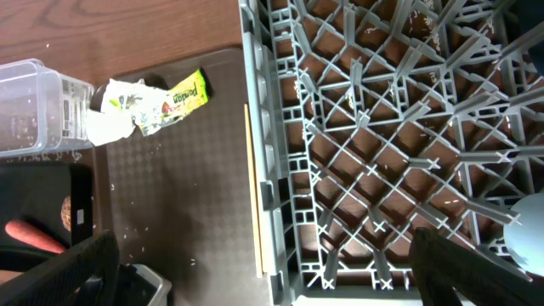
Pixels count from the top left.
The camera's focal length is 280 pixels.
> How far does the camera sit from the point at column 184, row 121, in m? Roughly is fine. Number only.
0.42
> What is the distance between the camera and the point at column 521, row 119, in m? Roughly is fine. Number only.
0.29
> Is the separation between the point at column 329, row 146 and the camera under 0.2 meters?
No
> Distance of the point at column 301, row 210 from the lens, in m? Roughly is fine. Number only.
0.35
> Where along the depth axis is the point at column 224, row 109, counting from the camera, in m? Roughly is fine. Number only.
0.40
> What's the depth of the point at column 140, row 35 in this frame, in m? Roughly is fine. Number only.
0.45
